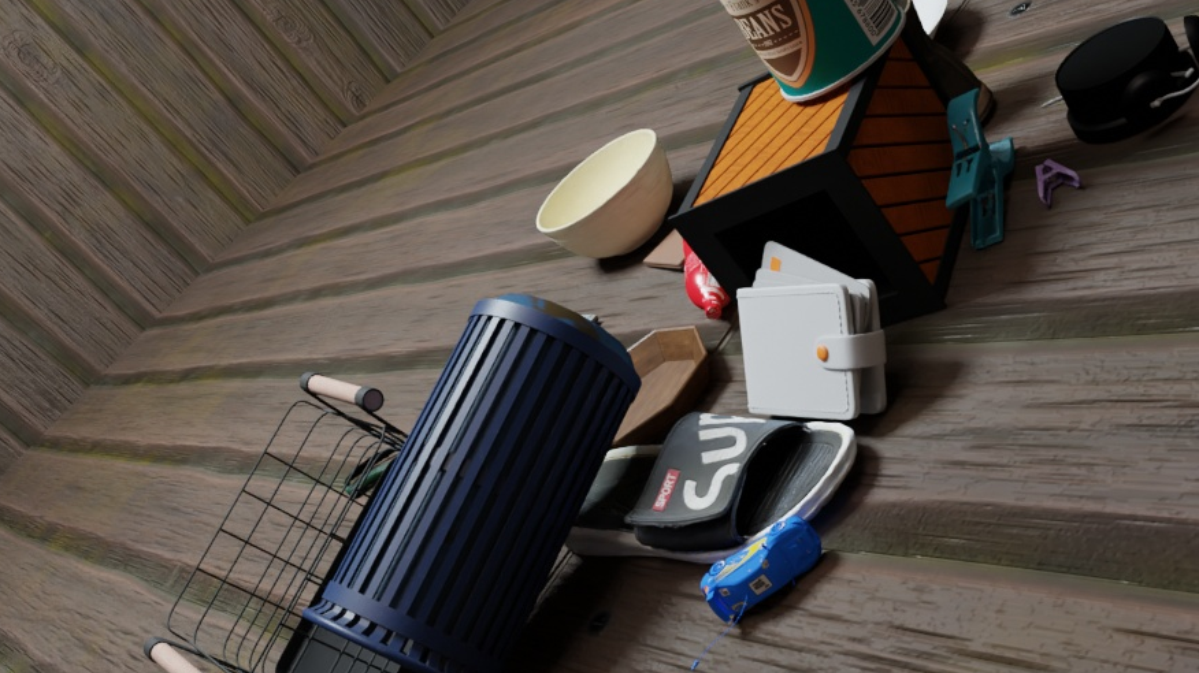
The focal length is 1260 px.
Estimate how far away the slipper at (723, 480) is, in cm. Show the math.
Edge pixels: (568, 546), (855, 436)
Real size across the view ≈ 20.5 cm
Size in the image = √((855 − 568)² + (546 − 436)²) = 307 px
Distance = focal length × real size ÷ size in the image = 1260 × 20.5 ÷ 307 = 84.1 cm
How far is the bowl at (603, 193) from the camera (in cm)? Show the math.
Edge pixels: (539, 232), (658, 139)
Real size across the view ≈ 15.3 cm
Size in the image = √((658 − 539)² + (232 − 139)²) = 151 px
Distance = focal length × real size ÷ size in the image = 1260 × 15.3 ÷ 151 = 127.7 cm
